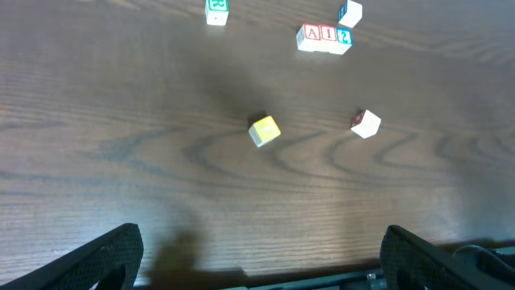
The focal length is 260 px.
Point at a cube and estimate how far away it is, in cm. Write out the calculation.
Location: (367, 121)
Endpoints: (355, 117), (377, 132)
Apparent size = √((377 − 355)² + (132 − 117)²) = 27 px
Actual size ≈ 4.2 cm
Distance from the camera = focal length × actual size / apparent size = 260 × 4.2 / 27 = 40.4 cm
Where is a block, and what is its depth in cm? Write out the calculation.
Location: (263, 130)
Endpoints: (251, 138), (275, 124)
Apparent size = √((275 − 251)² + (138 − 124)²) = 28 px
Actual size ≈ 3.9 cm
Distance from the camera = focal length × actual size / apparent size = 260 × 3.9 / 28 = 36.2 cm
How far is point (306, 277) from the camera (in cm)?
35.8
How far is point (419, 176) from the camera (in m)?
0.452
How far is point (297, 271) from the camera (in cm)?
35.6
